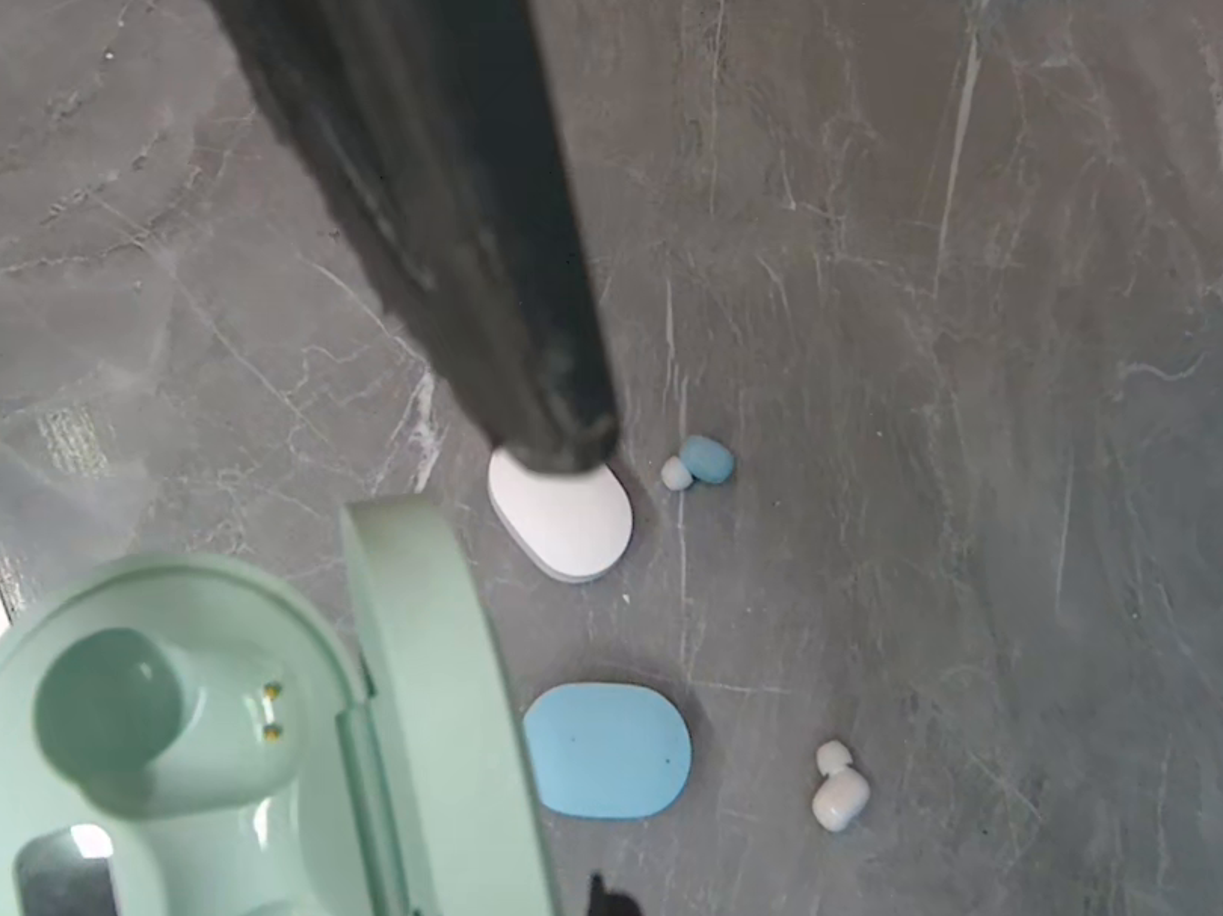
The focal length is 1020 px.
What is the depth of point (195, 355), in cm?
40.5
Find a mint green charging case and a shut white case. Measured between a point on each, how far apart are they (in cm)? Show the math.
Mint green charging case: pixel (162, 885), depth ≈ 9.9 cm
Shut white case: pixel (562, 516), depth ≈ 36.8 cm
Offset in the image plane ≈ 4.4 cm
Depth offset = 36.8 - 9.9 = 26.9 cm
Total distance = √(offset in the image plane² + depth offset²) = √(4.4² + 26.9²) = 27.3 cm
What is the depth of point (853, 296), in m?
0.431
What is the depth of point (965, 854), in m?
0.363
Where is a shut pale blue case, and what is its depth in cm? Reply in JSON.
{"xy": [609, 753], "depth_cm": 34.2}
